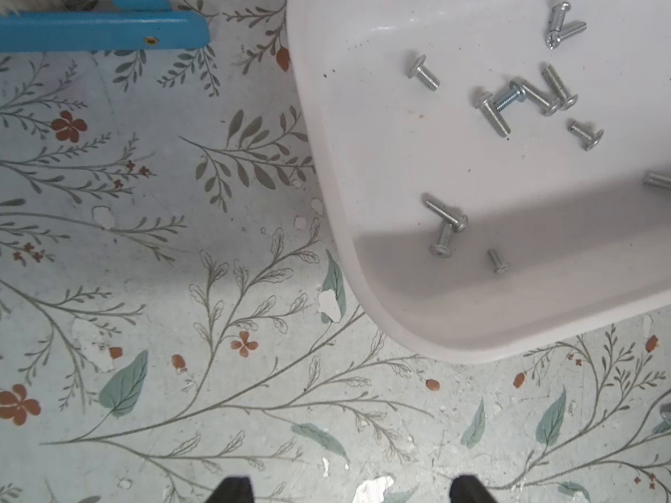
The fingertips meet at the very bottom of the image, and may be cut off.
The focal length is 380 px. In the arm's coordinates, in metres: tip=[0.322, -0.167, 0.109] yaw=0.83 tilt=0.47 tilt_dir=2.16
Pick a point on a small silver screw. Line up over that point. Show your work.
Small silver screw: pixel (419, 68)
Spot straight below the gripper: (336, 380)
Gap right in the picture ≈ 0.043 m
Gap up in the picture ≈ 0.149 m
Picture right, in the arm's axes = (cos(yaw), sin(yaw)) = (cos(0.83), sin(0.83)) = (0.675, 0.738)
Picture up, in the arm's axes = (-sin(yaw), cos(yaw)) = (-0.738, 0.675)
Move = gap right × picture right + gap up × picture up = 0.043 × (0.675, 0.738) + 0.149 × (-0.738, 0.675) = (-0.081, 0.132) m
Goal = tip + move = (0.322, -0.167) + (-0.081, 0.132) = (0.241, -0.035) m
Length of the move = √((-0.081)² + 0.132²) = 0.155 m
Lined up to begin with (within 0.02 m)? 0.155 ≥ 0.02, so no
